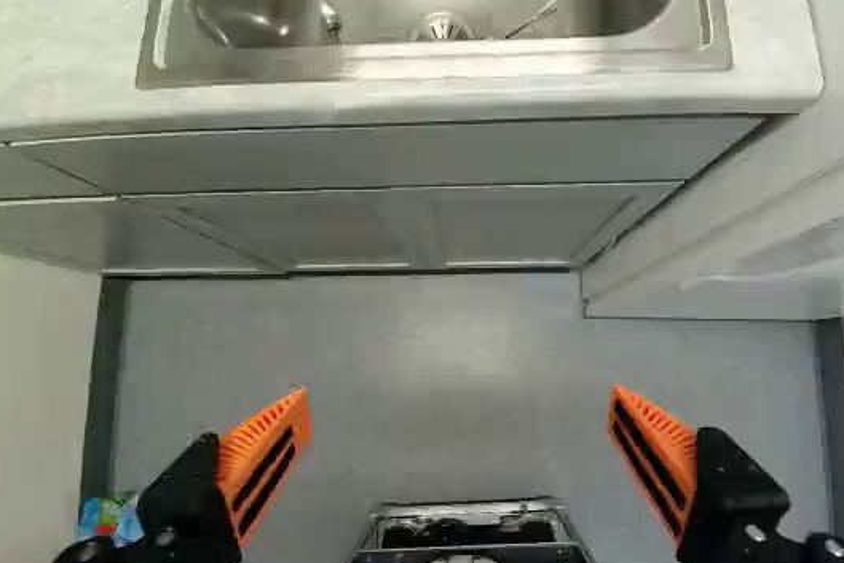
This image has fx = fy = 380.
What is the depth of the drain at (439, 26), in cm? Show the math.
Physical size ≈ 8.8 cm
Opposite edges: (417, 26), (469, 26)
Size in the image = 469 - 417 = 52 px
Depth = focal length * physical size / size in the image = 380 * 8.8 / 52 = 64.3 cm
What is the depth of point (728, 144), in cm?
47.5
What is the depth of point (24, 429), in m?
0.982
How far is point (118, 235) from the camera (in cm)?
81.6
